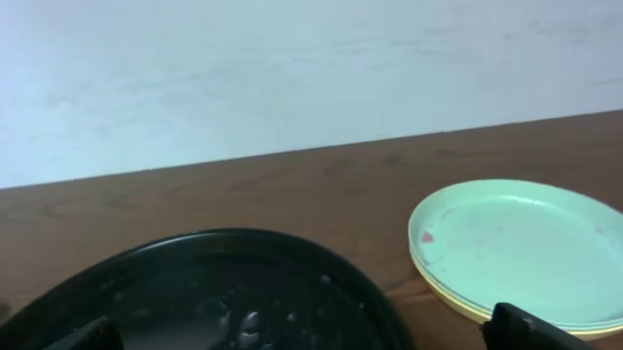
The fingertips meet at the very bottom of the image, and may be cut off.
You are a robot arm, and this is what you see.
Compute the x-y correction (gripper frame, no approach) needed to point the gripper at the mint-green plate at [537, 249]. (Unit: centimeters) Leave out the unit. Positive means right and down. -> 21.4, 10.0
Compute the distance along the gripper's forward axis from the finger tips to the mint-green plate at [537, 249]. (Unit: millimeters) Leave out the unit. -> 211
